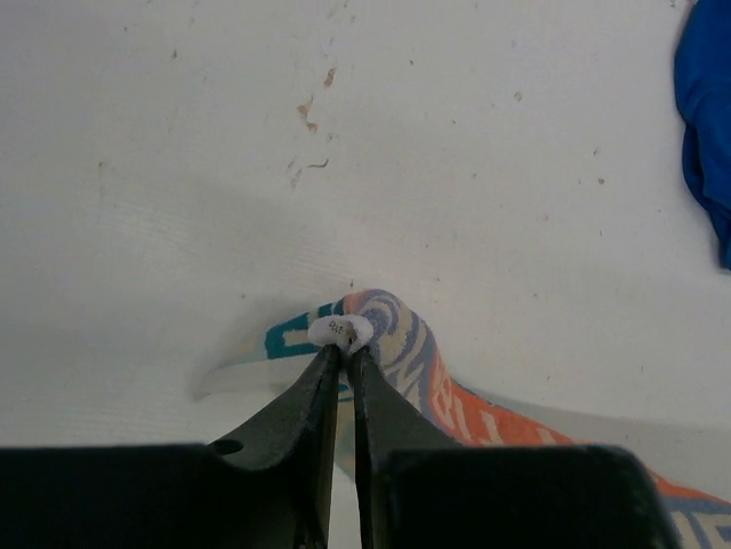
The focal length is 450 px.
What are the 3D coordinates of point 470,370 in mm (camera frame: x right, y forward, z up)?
(77, 353, -73)

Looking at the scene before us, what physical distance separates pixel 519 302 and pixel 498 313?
0.85 inches

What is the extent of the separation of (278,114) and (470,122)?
154 millimetres

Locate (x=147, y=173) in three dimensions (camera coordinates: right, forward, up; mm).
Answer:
(-149, 292, 69)

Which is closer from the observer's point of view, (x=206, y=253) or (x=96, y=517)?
(x=96, y=517)

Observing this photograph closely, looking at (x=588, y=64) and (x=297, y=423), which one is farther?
(x=588, y=64)

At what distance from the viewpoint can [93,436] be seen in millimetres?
277

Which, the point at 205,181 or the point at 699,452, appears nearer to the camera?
the point at 205,181

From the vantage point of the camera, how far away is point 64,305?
27.6 centimetres

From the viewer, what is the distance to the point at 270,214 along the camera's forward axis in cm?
31.4

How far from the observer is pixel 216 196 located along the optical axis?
304 millimetres

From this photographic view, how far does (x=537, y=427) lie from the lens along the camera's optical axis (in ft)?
1.179

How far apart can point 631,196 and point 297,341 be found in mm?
329

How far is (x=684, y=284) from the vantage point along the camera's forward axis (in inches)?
16.59

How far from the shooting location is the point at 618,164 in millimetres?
405

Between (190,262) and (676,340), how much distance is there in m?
0.432

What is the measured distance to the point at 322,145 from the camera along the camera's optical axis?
327mm

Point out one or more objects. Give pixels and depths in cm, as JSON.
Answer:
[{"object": "towel", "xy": [457, 400], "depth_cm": 33.3}]
